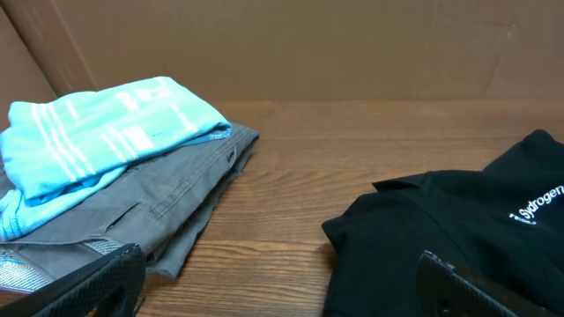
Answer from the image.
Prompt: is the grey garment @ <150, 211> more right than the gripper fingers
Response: no

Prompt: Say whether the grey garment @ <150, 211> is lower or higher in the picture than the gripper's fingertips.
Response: higher

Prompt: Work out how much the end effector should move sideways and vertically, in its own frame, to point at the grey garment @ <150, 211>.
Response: left by 0.112 m and down by 0.074 m

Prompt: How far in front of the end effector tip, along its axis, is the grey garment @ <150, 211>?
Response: 0.127 m

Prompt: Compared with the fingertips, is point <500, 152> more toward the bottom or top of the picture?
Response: top

